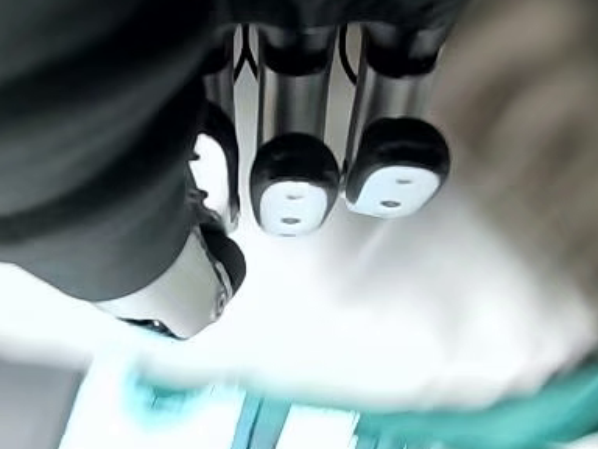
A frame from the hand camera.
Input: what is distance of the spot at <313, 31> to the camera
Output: 3.8 inches.
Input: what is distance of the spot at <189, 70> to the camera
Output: 2.7 inches.
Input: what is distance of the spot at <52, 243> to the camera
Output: 2.8 inches.
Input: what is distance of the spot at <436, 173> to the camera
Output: 4.3 inches.
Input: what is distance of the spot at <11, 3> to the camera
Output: 1.9 inches.
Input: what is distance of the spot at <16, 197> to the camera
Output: 2.6 inches.
